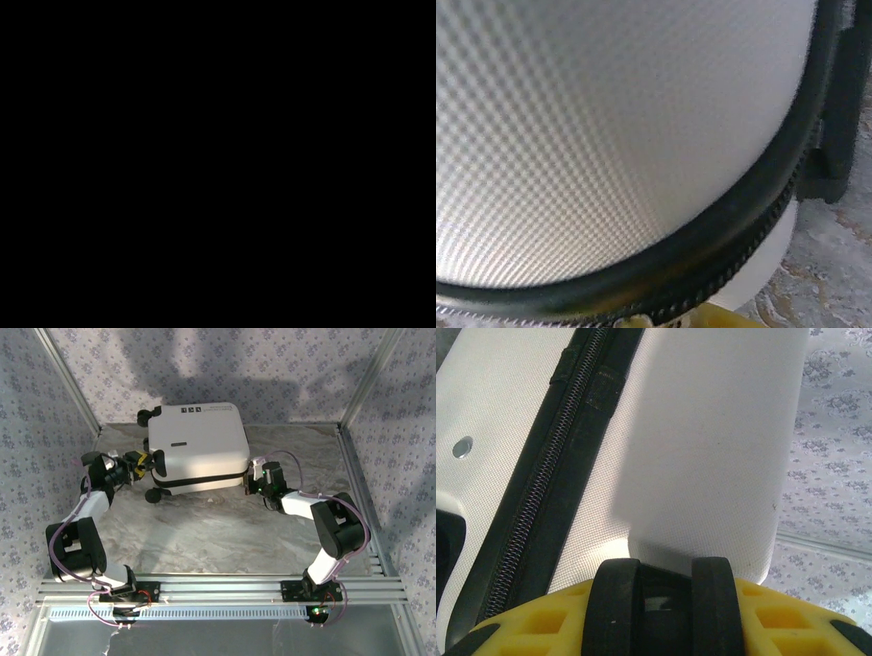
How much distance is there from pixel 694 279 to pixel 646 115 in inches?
1.21

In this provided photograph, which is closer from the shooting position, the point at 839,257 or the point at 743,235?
the point at 743,235

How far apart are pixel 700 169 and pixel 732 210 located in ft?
0.03

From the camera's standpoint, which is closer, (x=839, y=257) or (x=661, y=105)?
(x=661, y=105)

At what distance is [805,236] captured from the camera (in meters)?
0.17

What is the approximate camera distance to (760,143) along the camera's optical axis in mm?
66

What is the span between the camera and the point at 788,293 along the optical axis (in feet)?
0.53

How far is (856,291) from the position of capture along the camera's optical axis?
0.499 feet

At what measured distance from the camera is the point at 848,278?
0.510 feet

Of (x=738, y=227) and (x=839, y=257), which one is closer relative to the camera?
(x=738, y=227)

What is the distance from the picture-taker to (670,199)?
6.0 centimetres

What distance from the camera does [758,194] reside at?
67 millimetres

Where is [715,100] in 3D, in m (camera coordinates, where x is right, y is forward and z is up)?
(0.009, 0.056, 0.009)

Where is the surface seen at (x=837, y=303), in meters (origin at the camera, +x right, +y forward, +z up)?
(0.072, 0.152, -0.054)

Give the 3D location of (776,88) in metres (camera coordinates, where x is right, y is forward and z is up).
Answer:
(0.019, 0.062, 0.012)

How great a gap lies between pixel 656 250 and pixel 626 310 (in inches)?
0.47

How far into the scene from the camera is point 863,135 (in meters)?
0.18

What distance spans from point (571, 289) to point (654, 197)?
2.0 centimetres

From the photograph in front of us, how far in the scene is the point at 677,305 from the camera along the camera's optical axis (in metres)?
0.07
